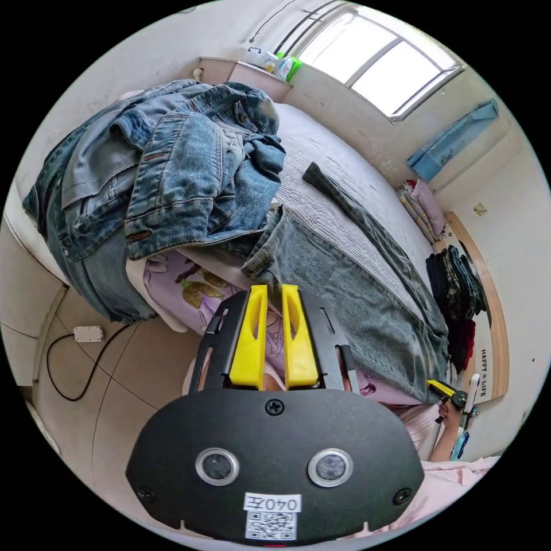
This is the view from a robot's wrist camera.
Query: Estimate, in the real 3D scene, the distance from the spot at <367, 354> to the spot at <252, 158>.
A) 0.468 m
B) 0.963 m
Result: A
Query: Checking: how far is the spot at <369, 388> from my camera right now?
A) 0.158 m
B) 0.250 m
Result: B
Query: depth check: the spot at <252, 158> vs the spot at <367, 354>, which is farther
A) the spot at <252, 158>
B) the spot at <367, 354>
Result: A
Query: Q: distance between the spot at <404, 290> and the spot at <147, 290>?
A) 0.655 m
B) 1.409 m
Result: A
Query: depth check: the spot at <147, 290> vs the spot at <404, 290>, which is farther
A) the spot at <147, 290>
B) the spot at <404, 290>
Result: B
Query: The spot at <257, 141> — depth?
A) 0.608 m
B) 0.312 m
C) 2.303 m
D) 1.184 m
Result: B
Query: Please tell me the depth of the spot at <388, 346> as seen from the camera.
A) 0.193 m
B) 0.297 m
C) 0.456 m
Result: B
